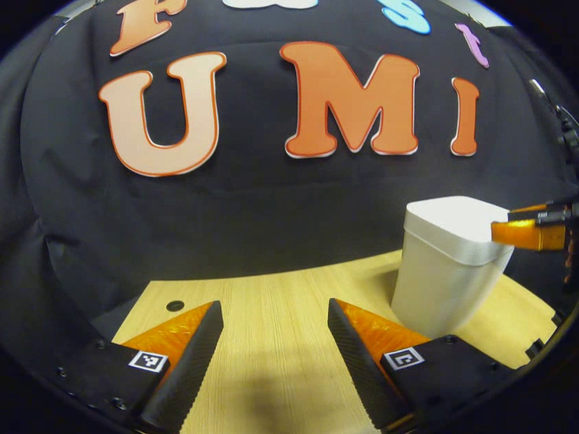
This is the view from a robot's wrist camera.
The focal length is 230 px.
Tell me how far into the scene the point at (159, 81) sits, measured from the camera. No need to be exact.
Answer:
0.32 meters
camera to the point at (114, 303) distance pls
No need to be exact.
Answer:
0.47 meters
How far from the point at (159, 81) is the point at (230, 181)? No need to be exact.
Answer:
0.31 meters
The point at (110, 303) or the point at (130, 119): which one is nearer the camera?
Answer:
The point at (130, 119)
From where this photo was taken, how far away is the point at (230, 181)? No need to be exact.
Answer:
0.45 meters
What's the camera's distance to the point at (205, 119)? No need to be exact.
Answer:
0.37 meters
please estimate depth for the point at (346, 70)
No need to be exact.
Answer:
0.38 meters
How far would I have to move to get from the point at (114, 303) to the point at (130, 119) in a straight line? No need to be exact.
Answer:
0.59 meters
